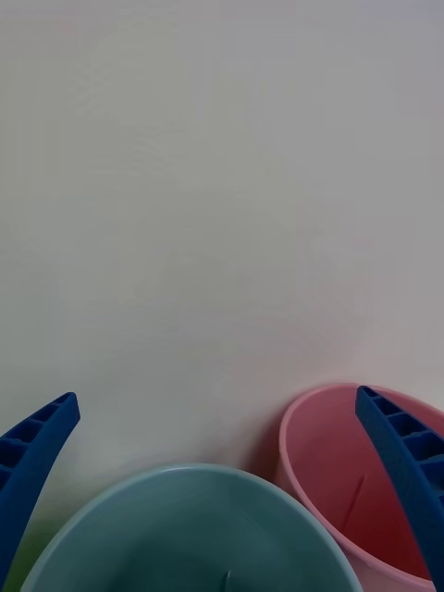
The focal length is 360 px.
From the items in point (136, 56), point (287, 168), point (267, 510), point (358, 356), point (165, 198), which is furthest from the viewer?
point (358, 356)

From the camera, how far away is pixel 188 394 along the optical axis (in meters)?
0.239

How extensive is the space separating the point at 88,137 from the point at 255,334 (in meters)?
0.157

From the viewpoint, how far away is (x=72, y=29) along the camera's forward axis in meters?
0.131

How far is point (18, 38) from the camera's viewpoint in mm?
125

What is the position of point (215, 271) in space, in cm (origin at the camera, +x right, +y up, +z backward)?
(-0.3, 1.5, -20.8)

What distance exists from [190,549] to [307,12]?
0.331 m

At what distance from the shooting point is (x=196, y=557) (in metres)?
0.255

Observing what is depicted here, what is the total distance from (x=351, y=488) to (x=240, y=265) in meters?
0.273

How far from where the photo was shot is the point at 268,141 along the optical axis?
19.1cm

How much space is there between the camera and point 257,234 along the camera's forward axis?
0.698 feet

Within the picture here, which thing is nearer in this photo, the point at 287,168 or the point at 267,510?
the point at 287,168

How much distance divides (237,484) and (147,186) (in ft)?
0.625

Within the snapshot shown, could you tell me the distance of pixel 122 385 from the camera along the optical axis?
0.207 m

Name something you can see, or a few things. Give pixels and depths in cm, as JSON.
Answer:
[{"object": "pink bin", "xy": [333, 462], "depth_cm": 34.6}, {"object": "light blue bin", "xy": [185, 527], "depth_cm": 24.8}]

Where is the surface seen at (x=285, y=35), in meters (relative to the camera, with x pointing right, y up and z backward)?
(0.031, 0.126, -0.173)

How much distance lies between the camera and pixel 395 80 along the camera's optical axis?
0.218 m

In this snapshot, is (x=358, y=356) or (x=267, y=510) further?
(x=358, y=356)
